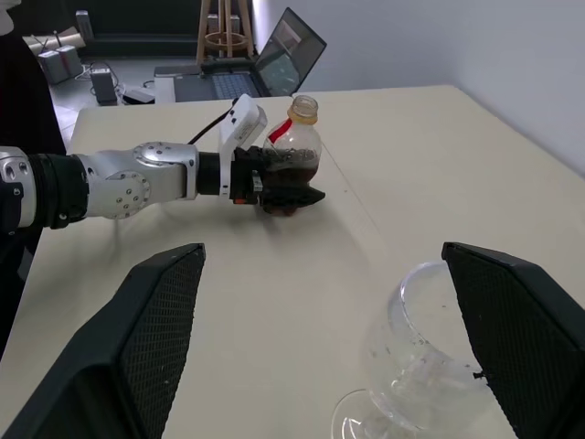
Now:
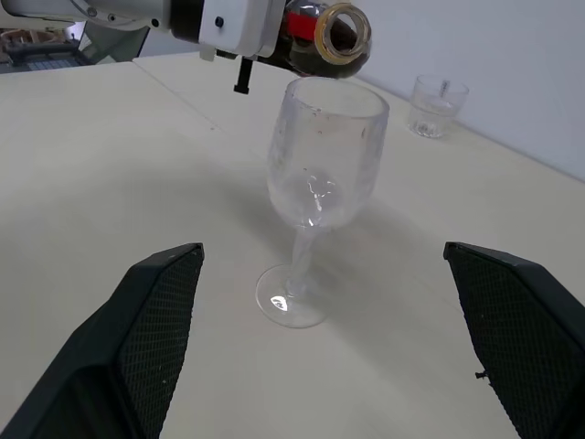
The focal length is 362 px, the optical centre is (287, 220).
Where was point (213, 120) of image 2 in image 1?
[350, 174]
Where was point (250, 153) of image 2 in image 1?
[377, 223]
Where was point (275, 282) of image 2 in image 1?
[357, 396]
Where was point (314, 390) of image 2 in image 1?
out of view
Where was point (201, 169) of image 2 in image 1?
[322, 233]
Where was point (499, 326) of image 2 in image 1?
on the gripper
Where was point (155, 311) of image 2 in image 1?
on the gripper
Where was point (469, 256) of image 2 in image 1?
on the gripper
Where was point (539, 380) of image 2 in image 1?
on the gripper
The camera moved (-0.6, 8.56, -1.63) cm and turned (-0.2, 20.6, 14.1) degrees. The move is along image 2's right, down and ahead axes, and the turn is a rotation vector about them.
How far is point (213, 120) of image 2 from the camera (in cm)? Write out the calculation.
Match in image 1: (350, 174)
Lens distortion: small
With the camera's turn undone = (350, 174) rotated by (0.2, -20.6, -14.1) degrees = (206, 174)
Shift in y = 174 - 120 = 54 px
Pixels from centre = 174 - 220 = -46 px
Depth = (focal length * move down - pixels from centre * move ahead) / shift = (362 * 8.56 - (-46) * (-1.63)) / 54 = (3098.72 - 74.98) / 54 = 3023.74 / 54 = 56.0 cm
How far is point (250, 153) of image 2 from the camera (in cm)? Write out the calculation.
Match in image 1: (377, 223)
Lens distortion: small
With the camera's turn undone = (377, 223) rotated by (0.2, -20.6, -14.1) degrees = (244, 216)
Shift in y = 216 - 153 = 63 px
Pixels from centre = 216 - 220 = -4 px
Depth = (focal length * move down - pixels from centre * move ahead) / shift = (362 * 8.56 - (-4) * (-1.63)) / 63 = (3098.72 - 6.52) / 63 = 3092.2 / 63 = 49.1 cm
